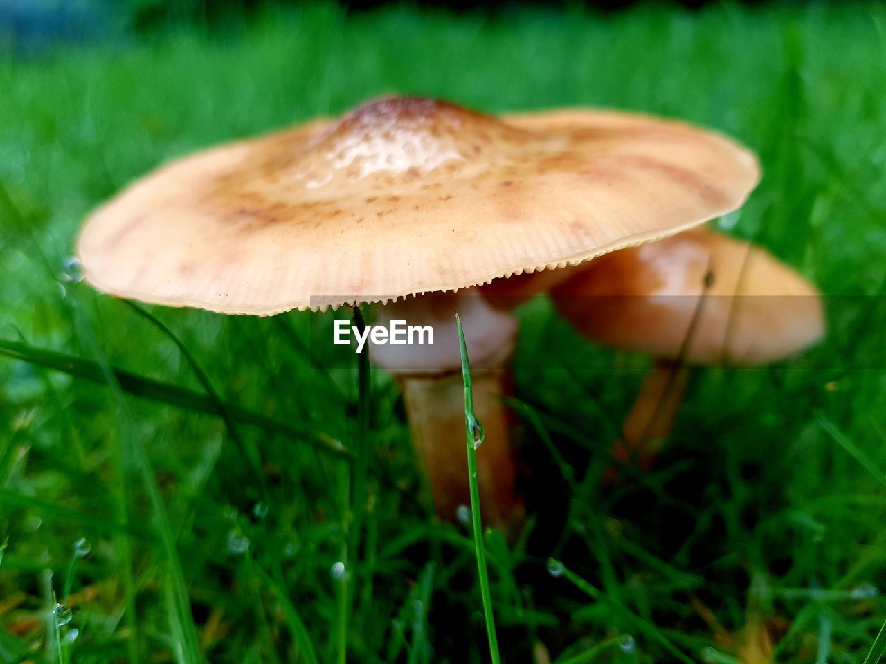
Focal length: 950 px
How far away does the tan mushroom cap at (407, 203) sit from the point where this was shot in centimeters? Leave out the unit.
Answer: 10.3
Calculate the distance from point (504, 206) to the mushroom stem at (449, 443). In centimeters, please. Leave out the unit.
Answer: 4.6
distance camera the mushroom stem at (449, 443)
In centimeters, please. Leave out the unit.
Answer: 13.4
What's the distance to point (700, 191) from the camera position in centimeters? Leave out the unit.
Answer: 10.7
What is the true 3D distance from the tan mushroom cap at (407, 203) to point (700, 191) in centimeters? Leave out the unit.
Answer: 3.3
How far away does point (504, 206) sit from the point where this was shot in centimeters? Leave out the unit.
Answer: 10.0
